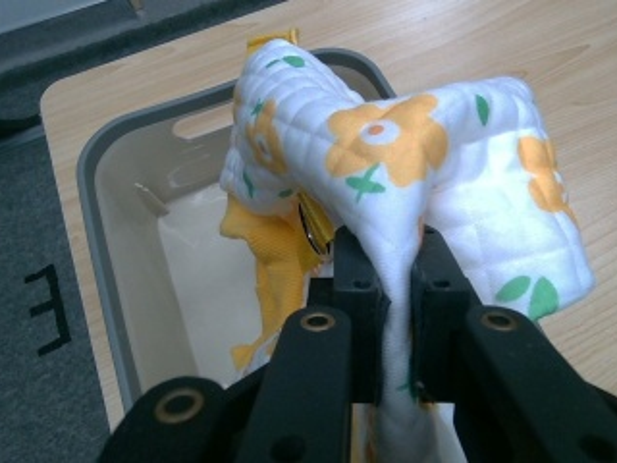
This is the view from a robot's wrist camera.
From the viewpoint of this photo, the point at (594, 195) is 31.0 centimetres away.
The depth of the point at (166, 311) is 28.1 centimetres.
The camera sees the point at (143, 157) at a depth of 29.2 centimetres.
Of the point at (29, 132) and the point at (126, 373), the shallower in depth is the point at (126, 373).
The point at (0, 54) has a depth from the camera of 125.9 centimetres.
Seen from the camera, the point at (83, 83) lies at a depth of 40.7 centimetres.
Straight-line distance, the point at (143, 157) to the point at (594, 195): 33.7 centimetres.
